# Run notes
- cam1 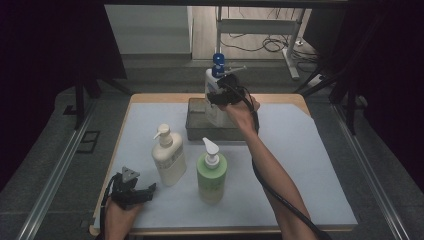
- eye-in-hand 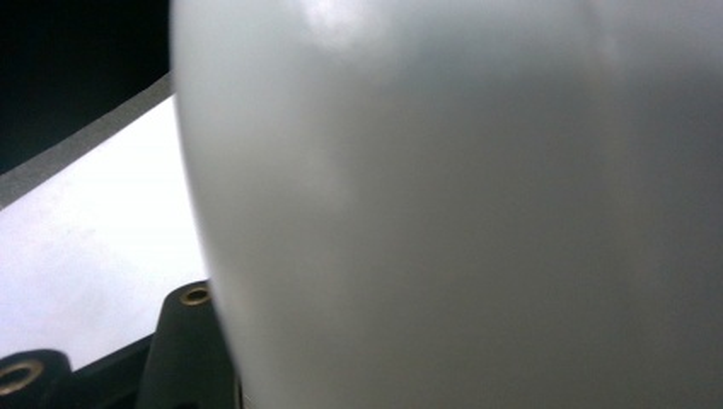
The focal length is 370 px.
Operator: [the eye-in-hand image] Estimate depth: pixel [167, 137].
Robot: Around 15.5 inches.
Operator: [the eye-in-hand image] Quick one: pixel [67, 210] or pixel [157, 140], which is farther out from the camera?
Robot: Pixel [157, 140].
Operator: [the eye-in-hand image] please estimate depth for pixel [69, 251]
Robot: Around 12.3 inches.
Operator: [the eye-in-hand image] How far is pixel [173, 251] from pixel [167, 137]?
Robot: Around 5.7 inches.
